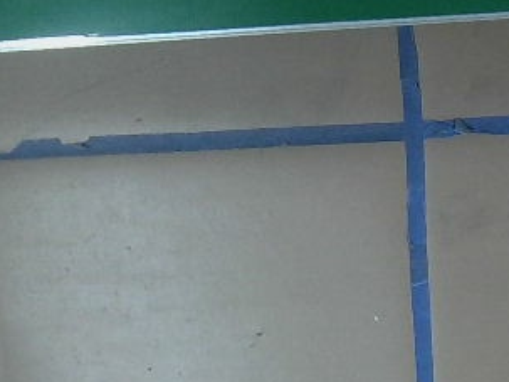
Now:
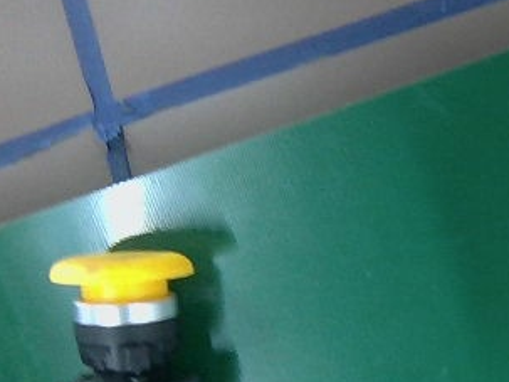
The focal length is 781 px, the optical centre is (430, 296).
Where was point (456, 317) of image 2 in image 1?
out of view
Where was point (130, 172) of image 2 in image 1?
out of view
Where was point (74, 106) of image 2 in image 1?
out of view
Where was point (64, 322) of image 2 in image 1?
out of view
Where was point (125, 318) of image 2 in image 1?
out of view
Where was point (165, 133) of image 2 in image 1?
out of view
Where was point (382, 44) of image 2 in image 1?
out of view
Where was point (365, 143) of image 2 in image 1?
out of view
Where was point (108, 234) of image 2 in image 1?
out of view
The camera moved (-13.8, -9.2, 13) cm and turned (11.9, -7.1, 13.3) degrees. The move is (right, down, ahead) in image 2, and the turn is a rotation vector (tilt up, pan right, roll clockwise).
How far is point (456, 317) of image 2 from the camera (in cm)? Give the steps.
In image 1: out of view, so can't triangulate
Depth by eye ~ 24.5 cm
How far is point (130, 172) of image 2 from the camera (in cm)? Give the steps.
In image 1: out of view, so can't triangulate
Depth by eye ~ 32.1 cm
